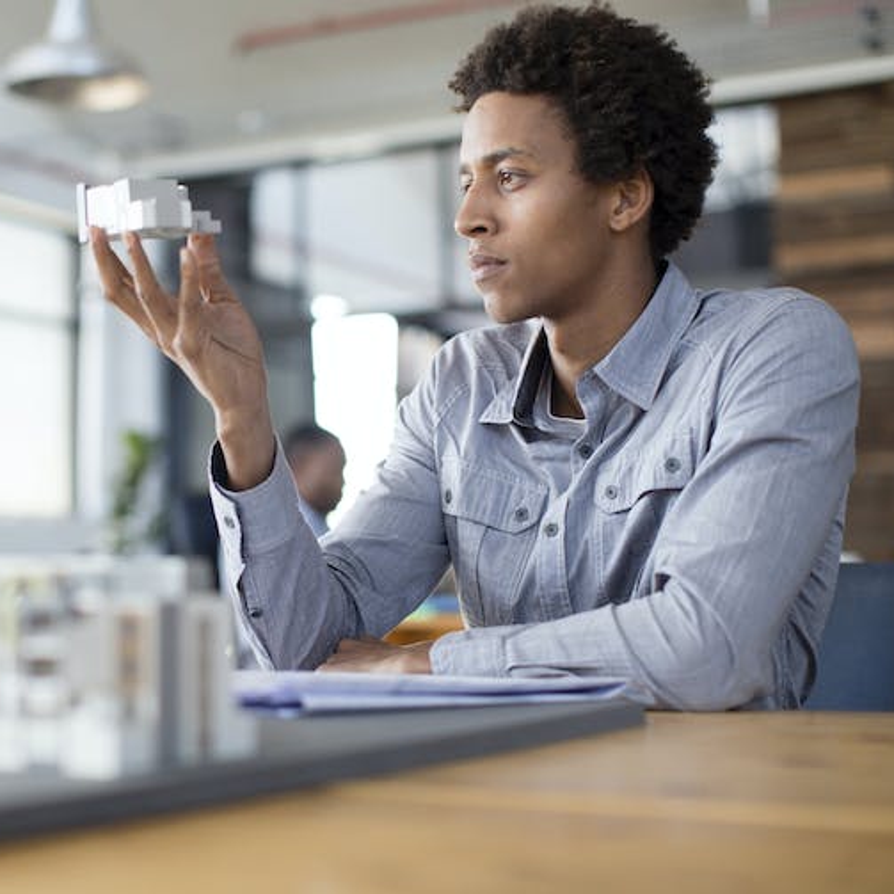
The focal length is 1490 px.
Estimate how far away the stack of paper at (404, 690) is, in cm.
90.5
